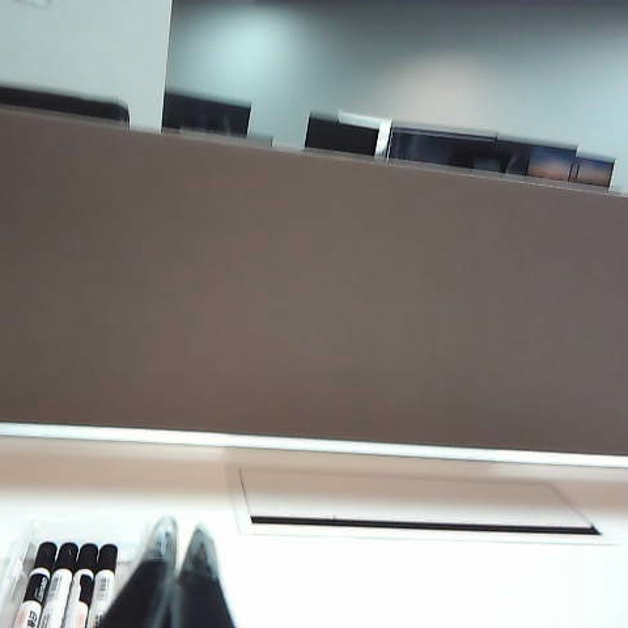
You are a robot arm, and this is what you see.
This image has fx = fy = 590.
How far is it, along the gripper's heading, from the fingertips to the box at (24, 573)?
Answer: About 24.3 centimetres.
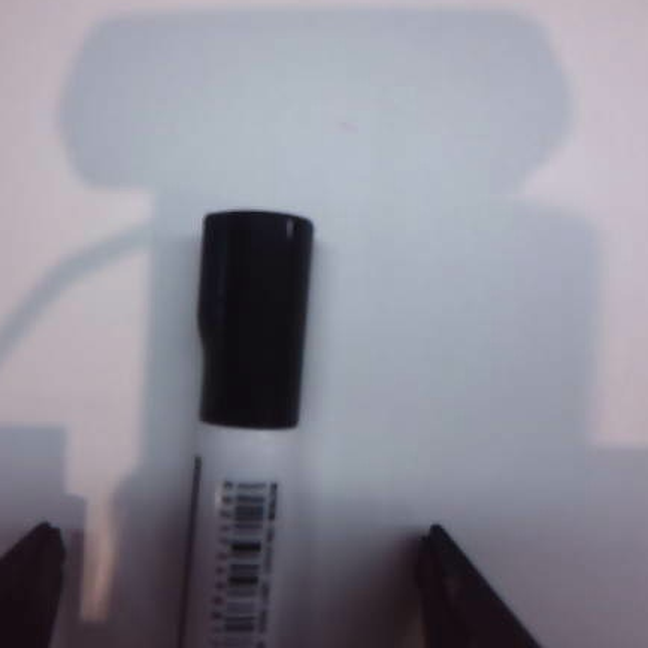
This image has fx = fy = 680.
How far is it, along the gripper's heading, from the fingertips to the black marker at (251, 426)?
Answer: About 1.0 centimetres.
